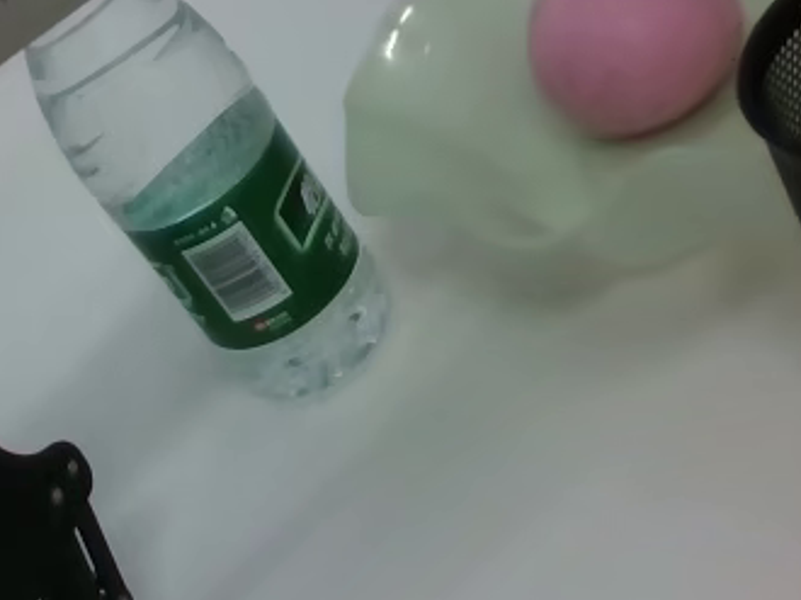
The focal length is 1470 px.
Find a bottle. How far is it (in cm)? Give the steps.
Position in the image: (212, 214)
Edge pixels: (124, 234), (275, 115)
Size in pixels = sqrt((275 - 124)^2 + (234 - 115)^2) = 192 px
True size ≈ 5.8 cm
Depth = focal length * true size / size in pixels = 1470 * 5.8 / 192 = 44.4 cm
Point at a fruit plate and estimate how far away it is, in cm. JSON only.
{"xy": [469, 166], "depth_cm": 48.4}
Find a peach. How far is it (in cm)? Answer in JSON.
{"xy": [634, 32], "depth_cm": 44.3}
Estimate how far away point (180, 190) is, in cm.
42.6
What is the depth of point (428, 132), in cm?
49.0
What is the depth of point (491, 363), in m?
0.442
